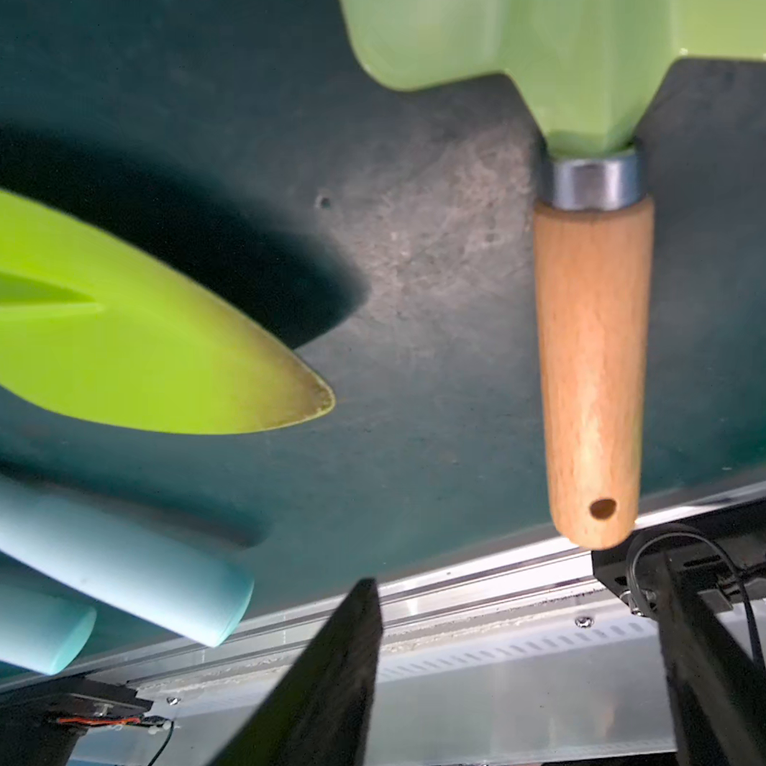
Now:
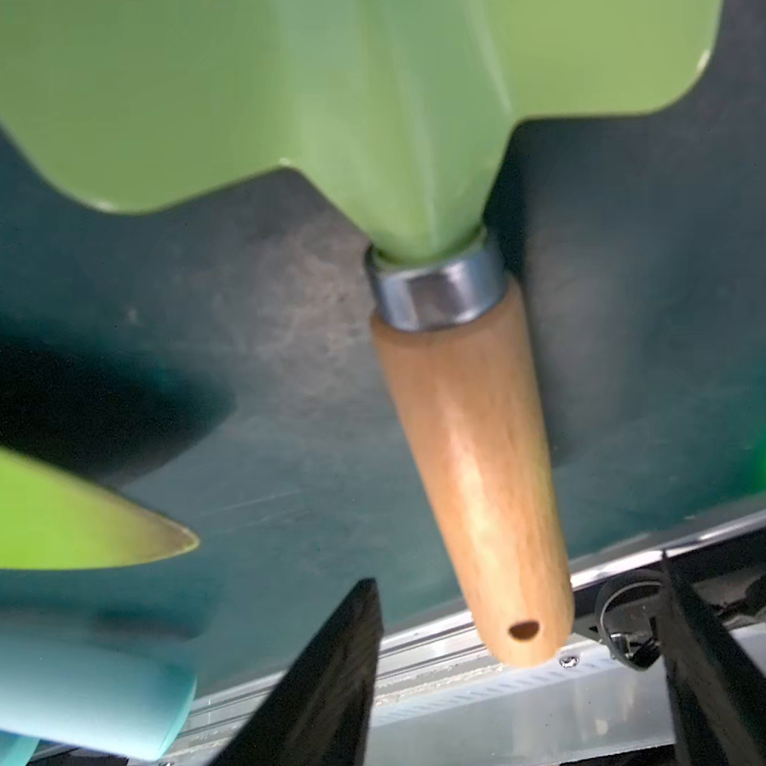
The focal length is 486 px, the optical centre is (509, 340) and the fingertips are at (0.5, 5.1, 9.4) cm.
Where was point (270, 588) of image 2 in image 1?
[338, 499]
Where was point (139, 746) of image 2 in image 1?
[203, 632]
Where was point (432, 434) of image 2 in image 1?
[572, 303]
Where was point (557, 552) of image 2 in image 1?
[639, 442]
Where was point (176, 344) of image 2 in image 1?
[344, 232]
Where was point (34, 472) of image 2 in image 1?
[215, 326]
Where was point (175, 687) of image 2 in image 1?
[235, 589]
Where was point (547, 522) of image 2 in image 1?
[639, 409]
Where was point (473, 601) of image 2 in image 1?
[564, 478]
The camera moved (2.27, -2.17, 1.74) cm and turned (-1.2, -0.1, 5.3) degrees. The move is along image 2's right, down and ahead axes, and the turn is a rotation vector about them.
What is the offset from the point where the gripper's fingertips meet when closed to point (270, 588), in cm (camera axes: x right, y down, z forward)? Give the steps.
In image 1: (338, 499)
Lens distortion: small
Corrected for the turn = (338, 499) rotated by (1.2, 0.1, -5.3) degrees = (355, 503)
Shift in x = 355 - 270 = 85 px
Pixels from centre = 355 - 509 = -154 px
Depth = (focal length · move right - pixels from centre · move ahead) / shift = (486 · 2.27 - (-154) · 1.74) / 85 = (1103.22 - (-267.96)) / 85 = 1371.18 / 85 = 16.1 cm
Right of the camera ≈ -8.0 cm
Down from the camera ≈ 7.7 cm
From the fingertips = (right, down, depth) - fingertips = (-8.0, 7.7, 16.1) - (0.5, 5.1, 9.4) = (-8.5, 2.6, 6.7) cm
Between the fingers? no
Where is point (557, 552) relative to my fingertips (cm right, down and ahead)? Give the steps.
In image 1: (639, 442)
Lens distortion: small
Corrected for the turn = (639, 442) rotated by (1.2, 0.1, -5.3) degrees = (648, 419)
Shift in y = 419 - 552 = -133 px
Pixels from centre = 419 - 340 = 79 px
Depth = (focal length · move down - pixels from centre · move ahead) / shift = (486 · (-2.17) - 79 · 1.74) / (-133) = (-1054.62 - 137.46) / (-133) = -1192.08 / (-133) = 9.0 cm
Right of the camera ≈ 0.9 cm
Down from the camera ≈ 3.6 cm
From the fingertips = (right, down, depth) - fingertips = (0.9, 3.6, 9.0) - (0.5, 5.1, 9.4) = (0.4, -1.5, -0.4) cm
Between the fingers? maybe
